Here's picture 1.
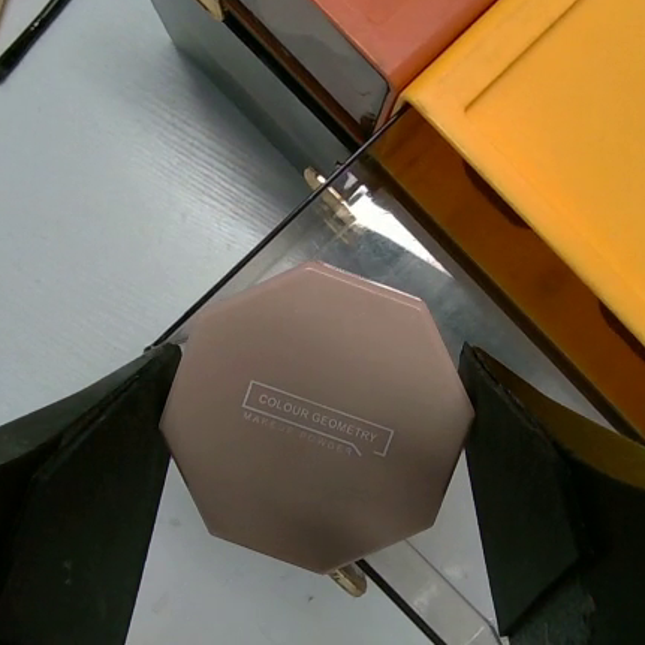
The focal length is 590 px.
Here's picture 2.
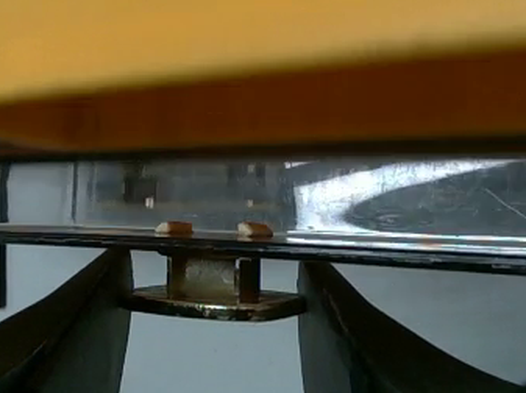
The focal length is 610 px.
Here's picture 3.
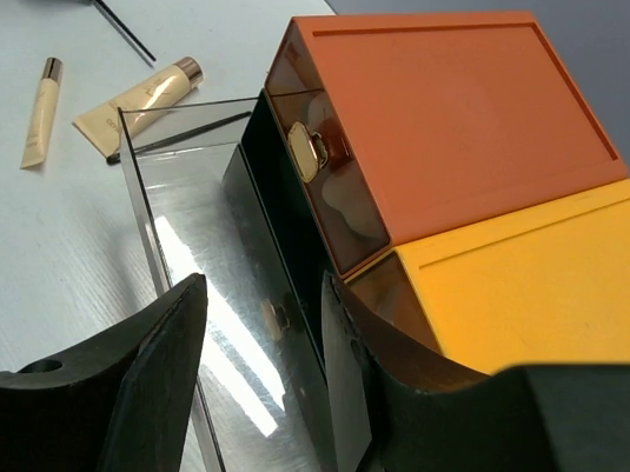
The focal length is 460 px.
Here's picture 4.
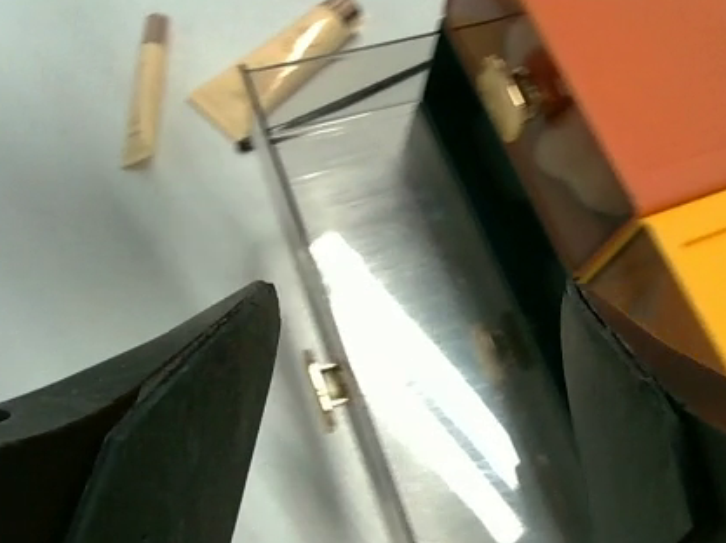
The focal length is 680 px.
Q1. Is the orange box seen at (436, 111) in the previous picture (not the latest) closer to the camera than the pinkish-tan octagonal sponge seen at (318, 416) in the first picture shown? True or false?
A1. false

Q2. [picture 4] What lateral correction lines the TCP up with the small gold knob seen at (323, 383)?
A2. left: 5.2 cm

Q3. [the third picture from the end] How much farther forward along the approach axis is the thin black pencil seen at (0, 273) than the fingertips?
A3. approximately 16.6 cm

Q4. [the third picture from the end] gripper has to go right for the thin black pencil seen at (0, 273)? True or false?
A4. false

